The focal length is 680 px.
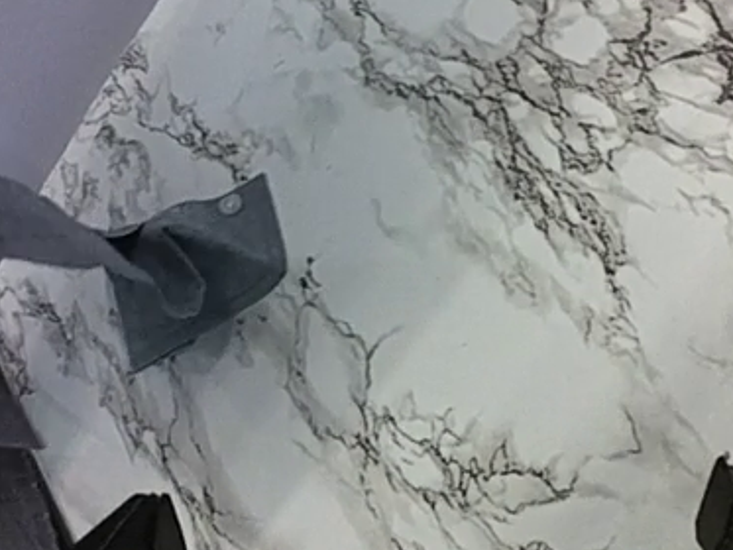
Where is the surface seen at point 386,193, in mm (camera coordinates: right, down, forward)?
(8, -34, 278)

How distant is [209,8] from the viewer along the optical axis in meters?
0.384

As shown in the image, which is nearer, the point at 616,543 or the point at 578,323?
the point at 616,543

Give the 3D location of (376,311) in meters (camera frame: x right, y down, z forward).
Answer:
(0.004, 0.014, 0.269)

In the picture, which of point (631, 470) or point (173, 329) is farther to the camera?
point (173, 329)

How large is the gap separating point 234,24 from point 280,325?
0.597ft

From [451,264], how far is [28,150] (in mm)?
363

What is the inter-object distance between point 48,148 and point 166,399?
24.9 cm

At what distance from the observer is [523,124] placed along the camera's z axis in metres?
0.248

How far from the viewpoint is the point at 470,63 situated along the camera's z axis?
268 millimetres

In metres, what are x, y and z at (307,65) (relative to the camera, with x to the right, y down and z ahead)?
(-0.030, -0.102, 0.321)

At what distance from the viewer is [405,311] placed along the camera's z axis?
262mm

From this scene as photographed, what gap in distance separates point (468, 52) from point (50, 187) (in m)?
0.327

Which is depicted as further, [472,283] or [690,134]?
[472,283]

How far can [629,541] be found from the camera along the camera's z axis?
196 millimetres

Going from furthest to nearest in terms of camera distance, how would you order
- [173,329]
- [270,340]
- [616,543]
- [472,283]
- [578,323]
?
1. [173,329]
2. [270,340]
3. [472,283]
4. [578,323]
5. [616,543]

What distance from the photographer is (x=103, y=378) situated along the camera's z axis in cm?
36.3

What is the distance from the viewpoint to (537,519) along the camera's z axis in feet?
0.706

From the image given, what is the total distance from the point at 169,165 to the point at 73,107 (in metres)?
0.154

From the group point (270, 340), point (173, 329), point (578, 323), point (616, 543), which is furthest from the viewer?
point (173, 329)

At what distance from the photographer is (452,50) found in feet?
0.900

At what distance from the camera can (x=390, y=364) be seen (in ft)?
0.854

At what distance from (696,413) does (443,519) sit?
9.7 cm
